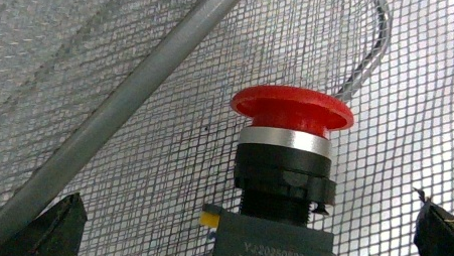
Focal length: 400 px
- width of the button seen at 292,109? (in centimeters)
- 1.2 cm
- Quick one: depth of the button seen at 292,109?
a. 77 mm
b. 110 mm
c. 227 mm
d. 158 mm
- b
